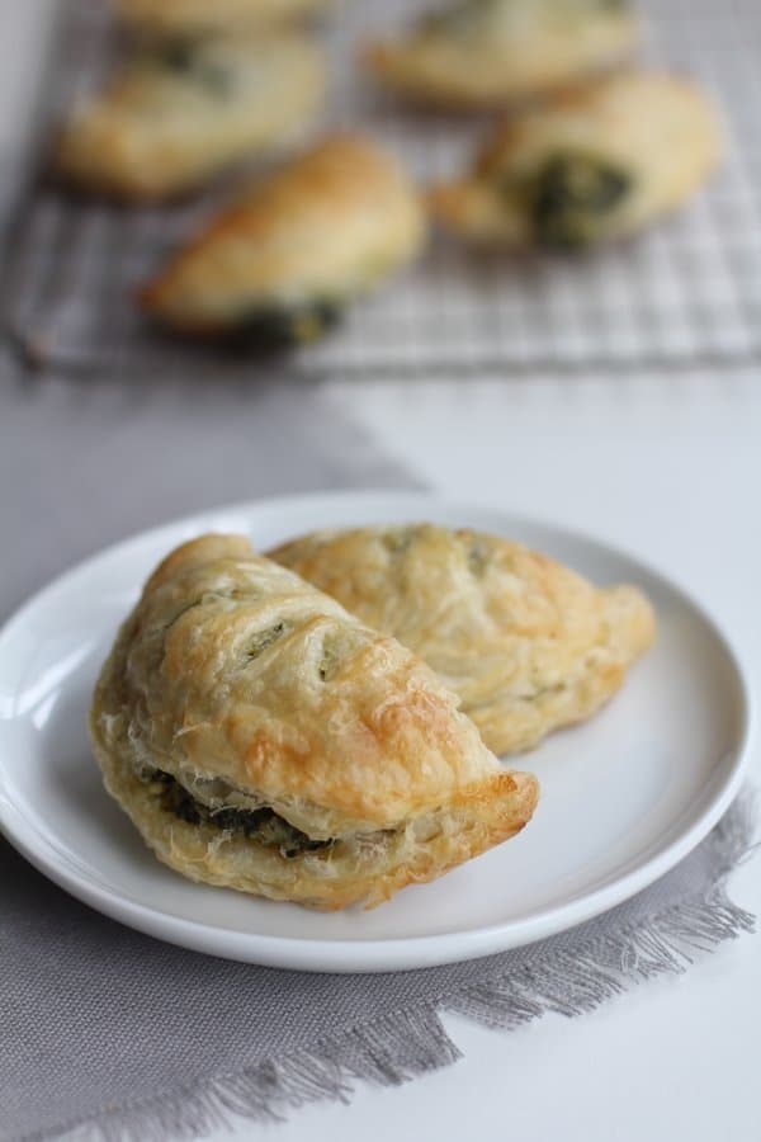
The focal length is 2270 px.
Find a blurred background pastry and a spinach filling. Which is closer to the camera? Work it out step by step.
Blurred background pastry: pixel (587, 165), depth ≈ 82.0 cm
Spinach filling: pixel (236, 819), depth ≈ 48.9 cm
Depths: 48.9 < 82.0
Closer to the camera: spinach filling
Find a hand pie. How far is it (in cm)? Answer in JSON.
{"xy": [288, 737], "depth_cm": 47.5}
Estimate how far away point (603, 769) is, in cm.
54.1
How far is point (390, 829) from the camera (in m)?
0.483
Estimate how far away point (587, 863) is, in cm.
50.7
